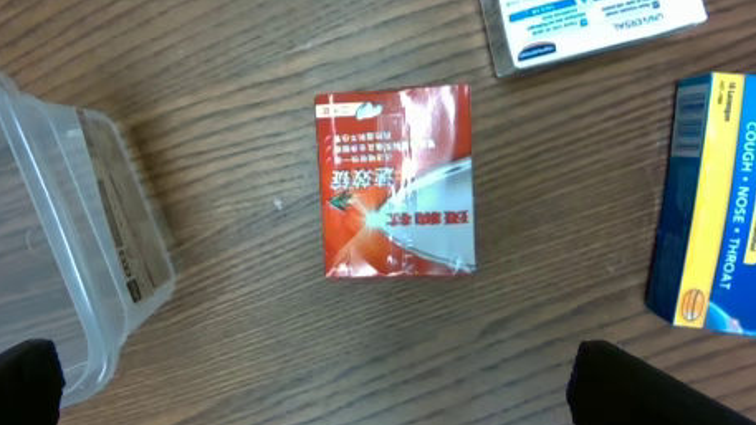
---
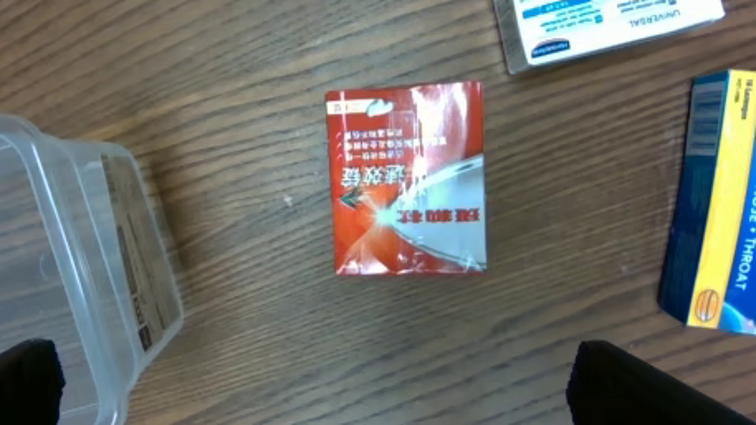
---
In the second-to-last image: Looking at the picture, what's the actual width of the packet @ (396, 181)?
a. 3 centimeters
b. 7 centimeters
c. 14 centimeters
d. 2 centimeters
b
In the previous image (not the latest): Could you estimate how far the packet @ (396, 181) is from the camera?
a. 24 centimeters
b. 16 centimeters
a
